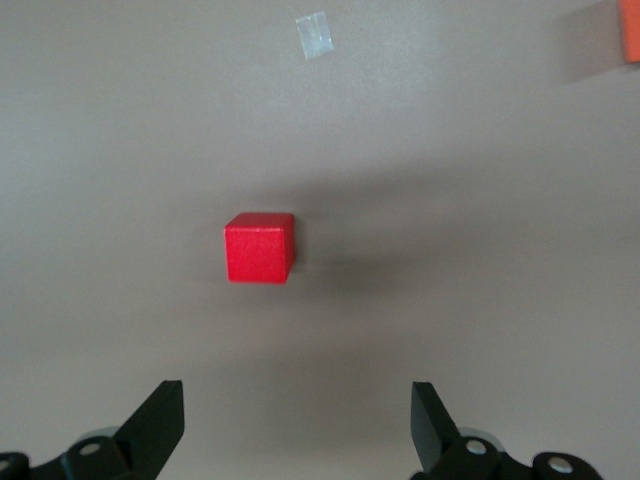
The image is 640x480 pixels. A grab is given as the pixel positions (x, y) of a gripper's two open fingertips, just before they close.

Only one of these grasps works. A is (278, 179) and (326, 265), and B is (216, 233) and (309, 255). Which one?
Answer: B

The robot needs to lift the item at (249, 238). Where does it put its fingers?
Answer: [[220, 243], [306, 245]]

